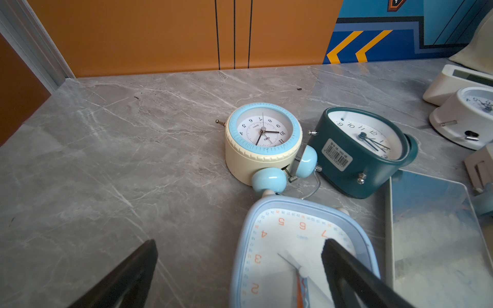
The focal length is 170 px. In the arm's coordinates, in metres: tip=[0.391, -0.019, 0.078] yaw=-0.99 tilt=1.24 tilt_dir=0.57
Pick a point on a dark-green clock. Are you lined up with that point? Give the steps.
Dark-green clock: at (357, 154)
Spot straight below the gripper: (240, 262)
Error right in the picture ~ 0.108 m
Error up in the picture ~ 0.080 m
Picture right, in the arm's axes = (cos(yaw), sin(yaw)) = (cos(-0.99), sin(-0.99)) = (0.549, -0.836)
Picture up, in the arm's axes = (-sin(yaw), cos(yaw)) = (0.836, 0.549)
Move = error right * picture right + error up * picture up = 0.108 * (0.549, -0.836) + 0.080 * (0.836, 0.549) = (0.126, -0.046) m
Target = tip + move = (0.391, -0.019) + (0.126, -0.046) = (0.517, -0.065) m
Length of the move = sqrt(0.126**2 + (-0.046)**2) = 0.134 m
Lined up (within 0.02 m)? 0.134 >= 0.02, so no
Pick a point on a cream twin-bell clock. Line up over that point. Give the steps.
Cream twin-bell clock: at (262, 144)
Spot straight below the gripper: (240, 262)
Error right in the picture ~ 0.022 m
Error up in the picture ~ 0.098 m
Picture right, in the arm's axes = (cos(yaw), sin(yaw)) = (cos(-0.99), sin(-0.99)) = (0.549, -0.836)
Picture up, in the arm's axes = (-sin(yaw), cos(yaw)) = (0.836, 0.549)
Move = error right * picture right + error up * picture up = 0.022 * (0.549, -0.836) + 0.098 * (0.836, 0.549) = (0.094, 0.035) m
Target = tip + move = (0.391, -0.019) + (0.094, 0.035) = (0.485, 0.016) m
Length of the move = sqrt(0.094**2 + 0.035**2) = 0.100 m
Lined up already (within 0.02 m)? 0.100 >= 0.02, so no
